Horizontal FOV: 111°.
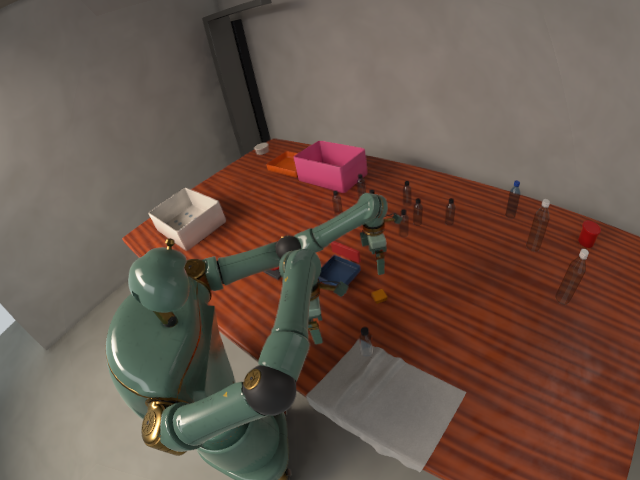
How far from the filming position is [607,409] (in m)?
0.65

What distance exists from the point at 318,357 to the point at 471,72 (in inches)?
67.09

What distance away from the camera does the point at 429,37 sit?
1621mm

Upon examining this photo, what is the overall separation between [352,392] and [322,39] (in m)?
2.23

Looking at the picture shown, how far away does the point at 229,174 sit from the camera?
7.122 feet

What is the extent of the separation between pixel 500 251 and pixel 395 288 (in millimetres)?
491

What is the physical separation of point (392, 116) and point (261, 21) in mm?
1365

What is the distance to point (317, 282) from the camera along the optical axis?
75.9 cm

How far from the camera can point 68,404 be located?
1.71 meters

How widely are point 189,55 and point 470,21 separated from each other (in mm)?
2258

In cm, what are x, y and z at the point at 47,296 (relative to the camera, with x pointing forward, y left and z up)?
(206.2, 225.7, -46.8)

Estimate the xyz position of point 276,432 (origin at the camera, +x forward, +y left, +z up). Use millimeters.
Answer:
(1256, 188, -832)

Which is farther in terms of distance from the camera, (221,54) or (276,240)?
(221,54)

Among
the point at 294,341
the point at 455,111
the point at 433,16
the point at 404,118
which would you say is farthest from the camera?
the point at 404,118

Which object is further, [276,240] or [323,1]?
[323,1]

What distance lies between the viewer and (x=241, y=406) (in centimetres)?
49.5

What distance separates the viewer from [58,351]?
2101mm

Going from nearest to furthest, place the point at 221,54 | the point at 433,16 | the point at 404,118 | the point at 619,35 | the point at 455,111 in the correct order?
the point at 619,35 → the point at 433,16 → the point at 455,111 → the point at 404,118 → the point at 221,54

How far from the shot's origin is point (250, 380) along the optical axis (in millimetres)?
500

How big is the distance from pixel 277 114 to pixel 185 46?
3.496 ft

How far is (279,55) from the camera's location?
2.41 meters

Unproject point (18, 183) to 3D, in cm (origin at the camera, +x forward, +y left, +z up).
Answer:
(167.1, 218.8, 41.0)

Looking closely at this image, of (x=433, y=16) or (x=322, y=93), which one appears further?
(x=322, y=93)
